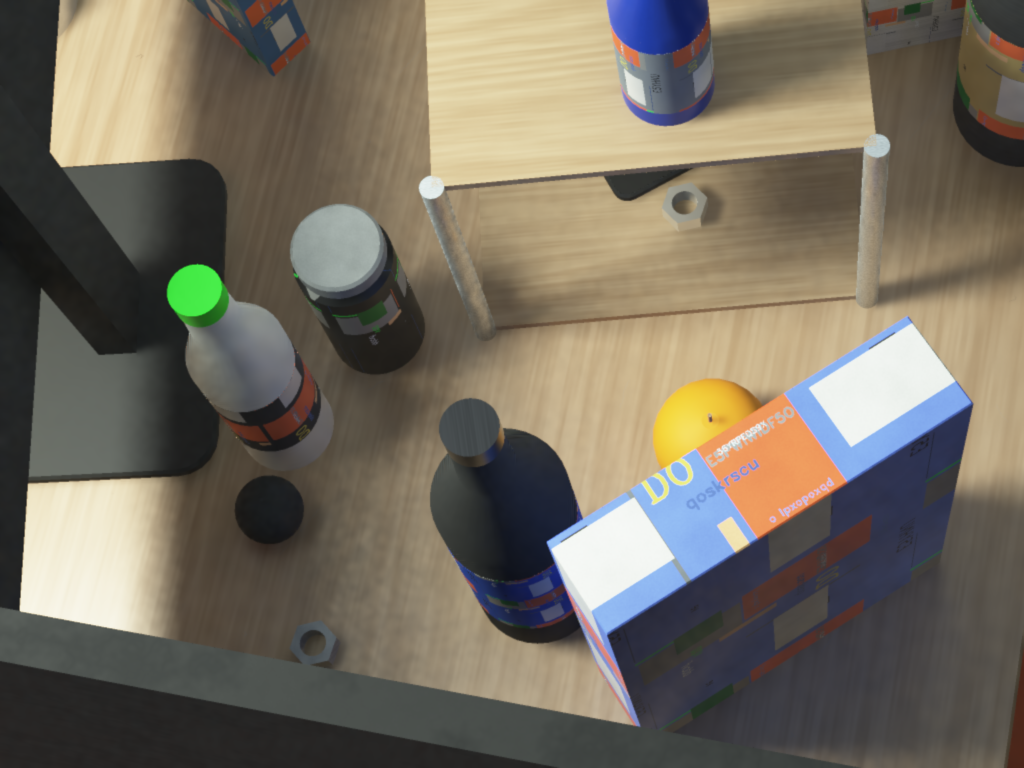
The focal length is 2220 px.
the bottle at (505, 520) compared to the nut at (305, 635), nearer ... the bottle
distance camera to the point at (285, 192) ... 147 cm
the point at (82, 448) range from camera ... 142 cm
